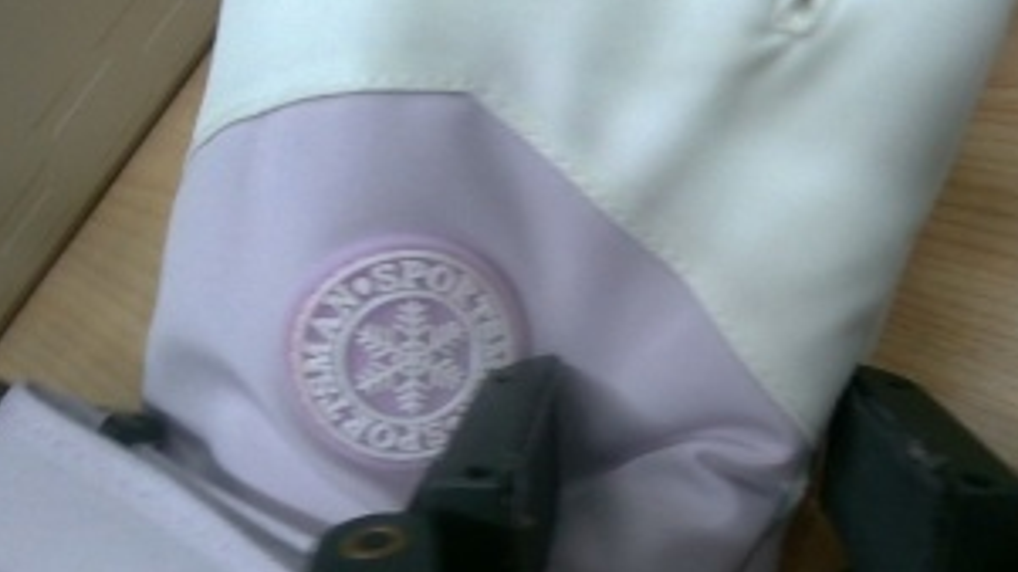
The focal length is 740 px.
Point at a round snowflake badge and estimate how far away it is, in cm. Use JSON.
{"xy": [404, 350], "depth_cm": 9.8}
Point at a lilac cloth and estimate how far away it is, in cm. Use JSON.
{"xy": [667, 424], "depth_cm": 9.5}
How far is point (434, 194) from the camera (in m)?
0.095
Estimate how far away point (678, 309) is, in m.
0.093
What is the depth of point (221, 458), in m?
0.104
